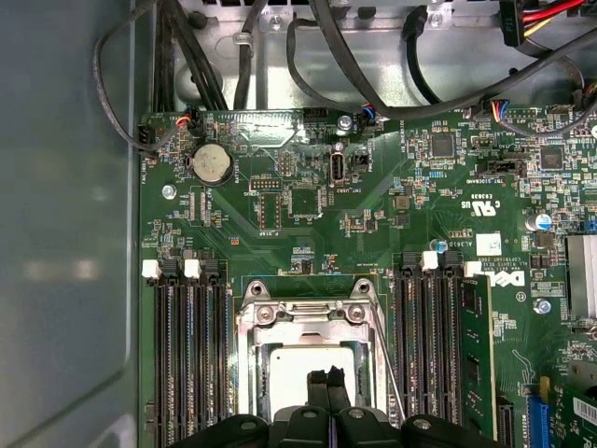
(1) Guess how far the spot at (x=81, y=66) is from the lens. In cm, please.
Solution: 15.1 centimetres
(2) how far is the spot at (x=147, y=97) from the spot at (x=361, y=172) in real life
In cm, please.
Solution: 12.8 centimetres
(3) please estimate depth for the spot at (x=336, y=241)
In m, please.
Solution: 0.195 metres
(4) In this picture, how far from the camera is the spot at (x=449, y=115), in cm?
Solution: 19.8 centimetres
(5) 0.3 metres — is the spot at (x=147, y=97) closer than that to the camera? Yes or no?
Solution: yes
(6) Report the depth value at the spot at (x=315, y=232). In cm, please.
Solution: 19.5 centimetres
